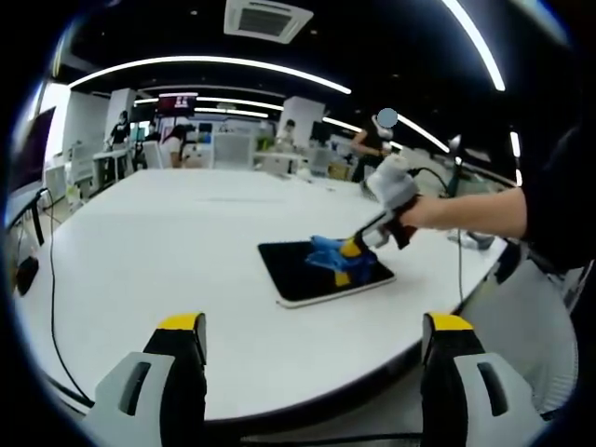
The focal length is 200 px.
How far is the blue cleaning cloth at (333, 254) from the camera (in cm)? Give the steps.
True size ≈ 12.2 cm
Edge pixels: (312, 246), (371, 270)
Size in pixels = sqrt((371 - 312)^2 + (270 - 246)^2) = 64 px
Distance from the camera = focal length * true size / size in pixels = 200 * 12.2 / 64 = 38.1 cm
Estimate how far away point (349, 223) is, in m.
0.597
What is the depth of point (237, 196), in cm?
63.5
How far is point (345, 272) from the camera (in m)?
0.341
